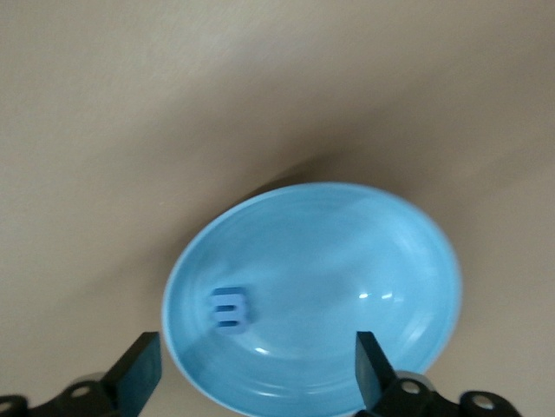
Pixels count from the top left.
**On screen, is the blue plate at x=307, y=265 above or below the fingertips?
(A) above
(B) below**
(A) above

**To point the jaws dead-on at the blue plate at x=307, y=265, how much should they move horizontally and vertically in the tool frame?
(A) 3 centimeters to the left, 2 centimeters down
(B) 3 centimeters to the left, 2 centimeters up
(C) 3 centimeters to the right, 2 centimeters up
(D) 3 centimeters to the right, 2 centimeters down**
(C) 3 centimeters to the right, 2 centimeters up

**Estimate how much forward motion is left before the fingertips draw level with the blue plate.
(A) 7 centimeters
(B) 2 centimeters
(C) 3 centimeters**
(A) 7 centimeters

